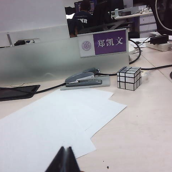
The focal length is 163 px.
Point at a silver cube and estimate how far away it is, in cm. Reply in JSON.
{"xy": [129, 77], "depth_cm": 50.5}
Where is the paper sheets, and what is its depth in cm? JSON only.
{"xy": [47, 129], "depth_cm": 40.0}
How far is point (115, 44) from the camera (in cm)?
62.7
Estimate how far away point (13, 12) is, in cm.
77.3
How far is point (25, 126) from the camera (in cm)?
42.6
